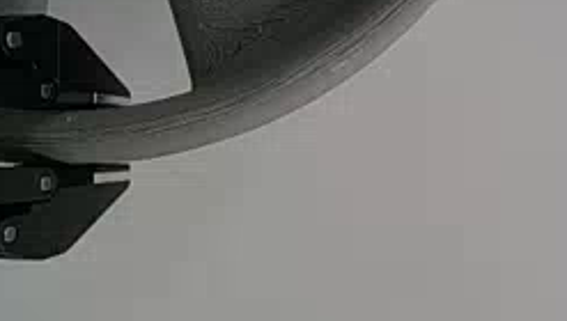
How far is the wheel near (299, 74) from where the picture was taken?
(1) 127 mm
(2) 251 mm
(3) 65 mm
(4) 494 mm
1
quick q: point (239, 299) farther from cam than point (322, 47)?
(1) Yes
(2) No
1
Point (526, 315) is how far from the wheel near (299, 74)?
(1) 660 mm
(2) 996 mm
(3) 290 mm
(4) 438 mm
3
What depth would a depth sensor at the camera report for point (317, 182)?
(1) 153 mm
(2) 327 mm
2
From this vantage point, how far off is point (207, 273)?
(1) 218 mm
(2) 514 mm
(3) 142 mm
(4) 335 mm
4
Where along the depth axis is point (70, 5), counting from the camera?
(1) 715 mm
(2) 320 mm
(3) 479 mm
2
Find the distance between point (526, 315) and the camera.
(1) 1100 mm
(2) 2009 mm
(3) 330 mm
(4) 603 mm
3
